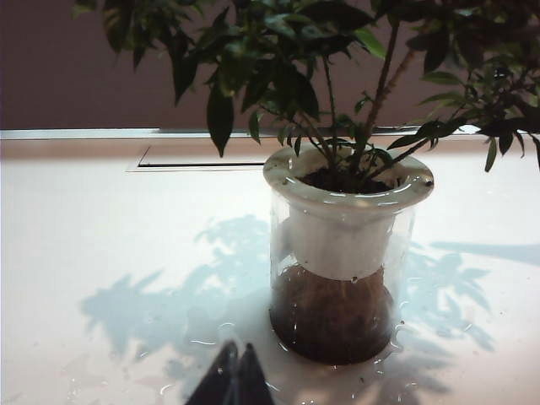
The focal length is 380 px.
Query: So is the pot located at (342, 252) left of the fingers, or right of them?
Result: Pretty sure it's right.
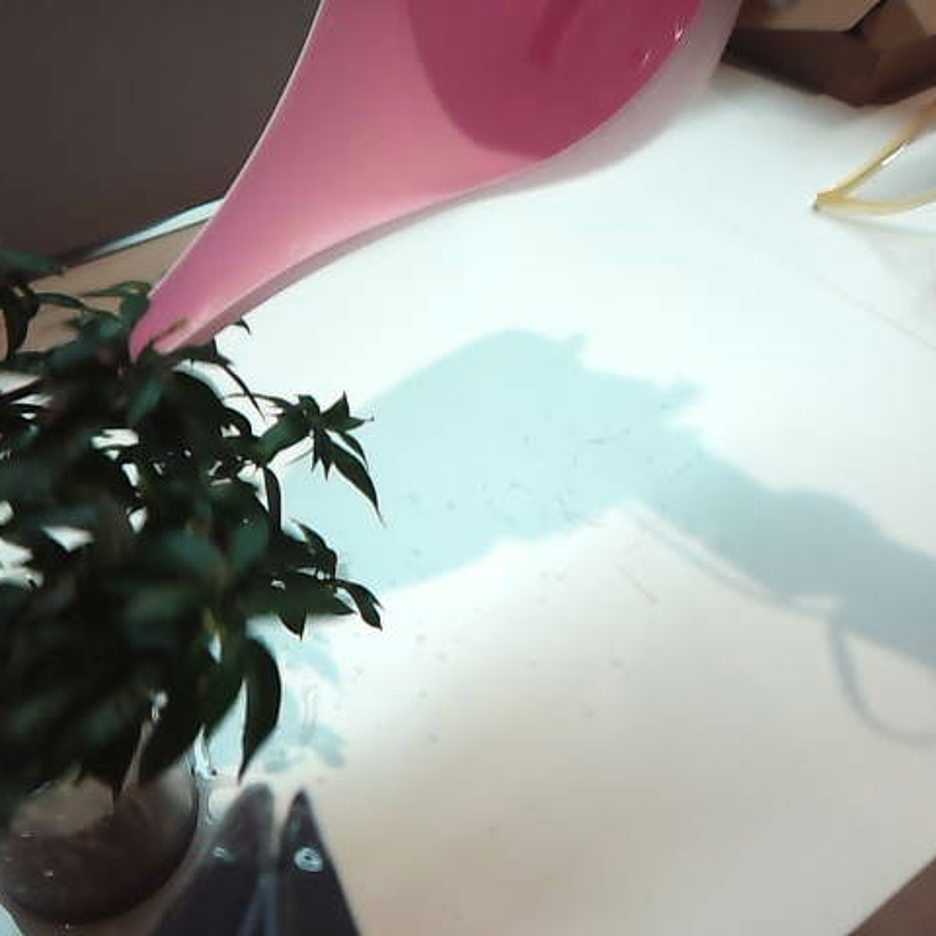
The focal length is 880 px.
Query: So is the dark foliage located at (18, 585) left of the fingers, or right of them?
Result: Pretty sure it's left.
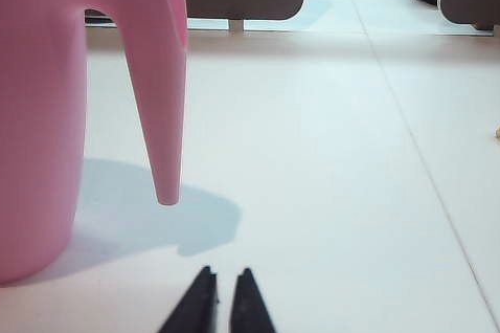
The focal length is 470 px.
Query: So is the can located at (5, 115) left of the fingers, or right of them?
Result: Pretty sure it's left.
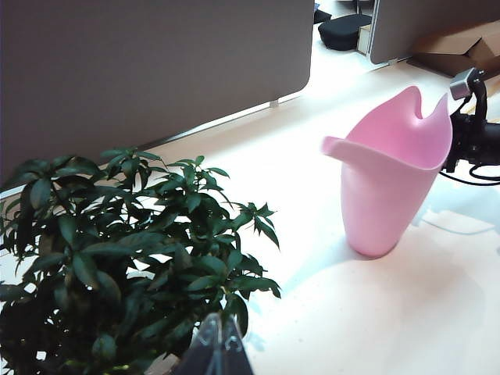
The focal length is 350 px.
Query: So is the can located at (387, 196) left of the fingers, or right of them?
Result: Pretty sure it's right.
